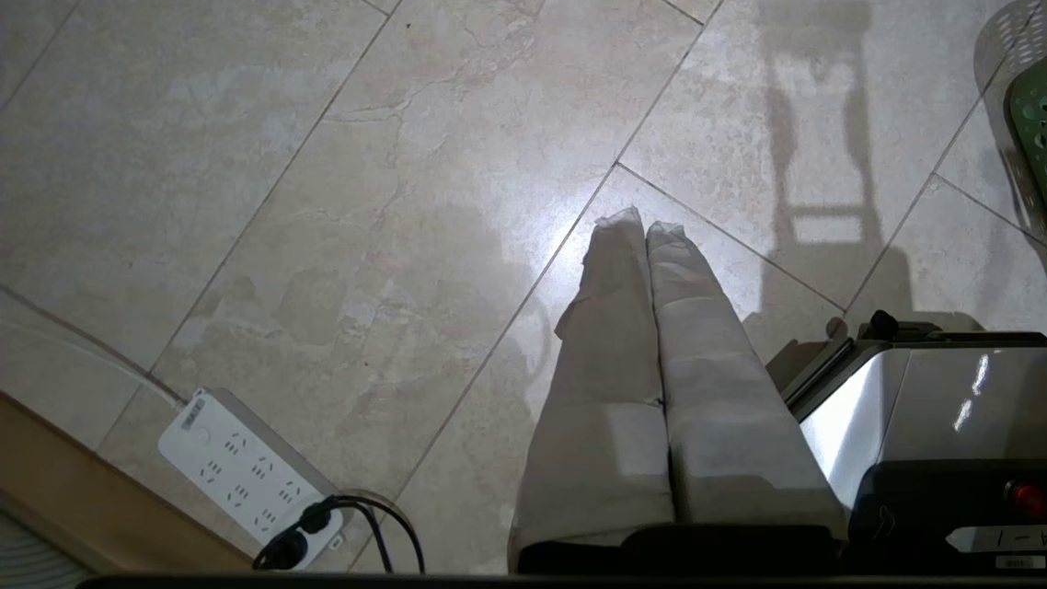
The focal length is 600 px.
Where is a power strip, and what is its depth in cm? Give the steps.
Location: (223, 447)
Endpoints: (182, 410), (299, 517)
Size in pixels = sqrt((299 - 182)^2 + (517 - 410)^2) = 159 px
True size: about 18.4 cm
Distance from the camera = focal length * true size / size in pixels = 600 * 18.4 / 159 = 69.4 cm
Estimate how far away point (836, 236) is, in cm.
72.3
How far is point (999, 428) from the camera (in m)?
0.464
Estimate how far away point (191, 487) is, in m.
0.709
